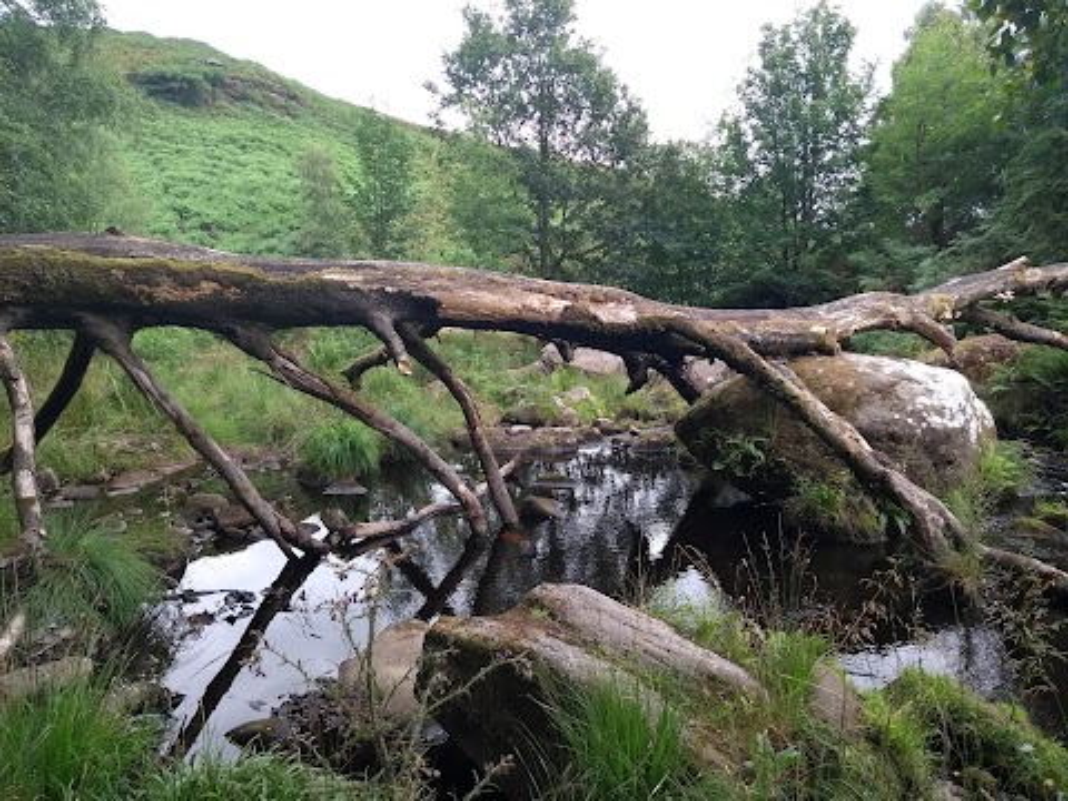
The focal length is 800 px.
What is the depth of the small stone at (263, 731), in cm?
374.2
